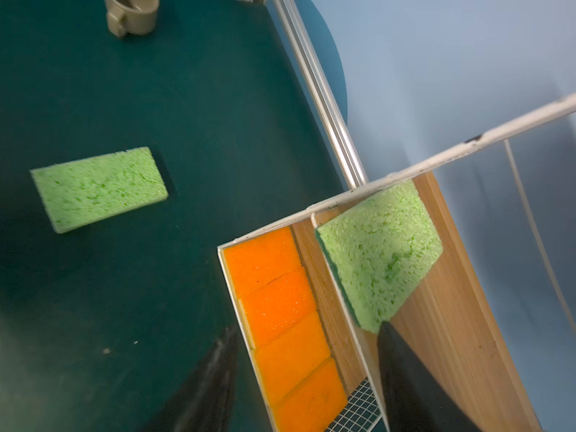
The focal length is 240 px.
Prompt: From the camera's view, which side of the orange sponge @ [287, 359] should you push, right or left, to slide it away from the green sponge @ [88, 189]?
Response: Left

Prompt: Scanning this image right to left, as in Arabic, would you reach the wooden board @ [443, 321] after or before the centre?
Response: Before

Prompt: If the photo were flipped upside down, which of the orange sponge @ [287, 359] or the green sponge @ [88, 189] would end up nearer the bottom edge?
Response: The green sponge

Prompt: If a detector's box slid from the green sponge @ [88, 189] onto the orange sponge @ [287, 359] by mistake, did it slide left or right?
Response: Right

